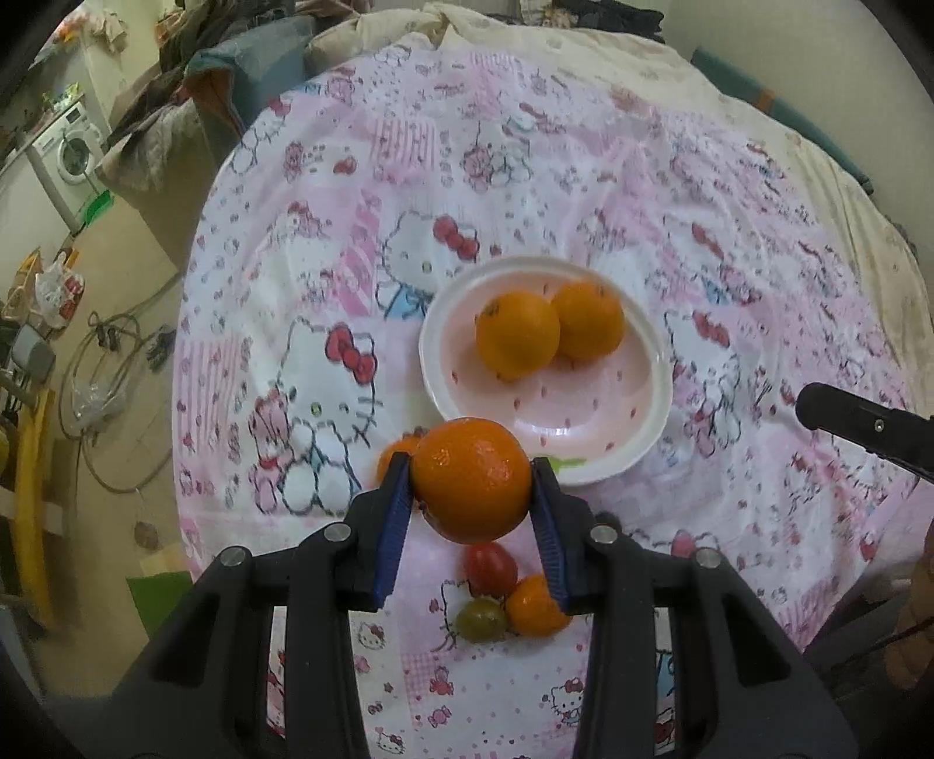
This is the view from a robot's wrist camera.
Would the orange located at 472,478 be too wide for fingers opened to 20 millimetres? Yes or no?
Yes
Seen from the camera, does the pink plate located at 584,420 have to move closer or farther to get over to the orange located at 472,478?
Closer
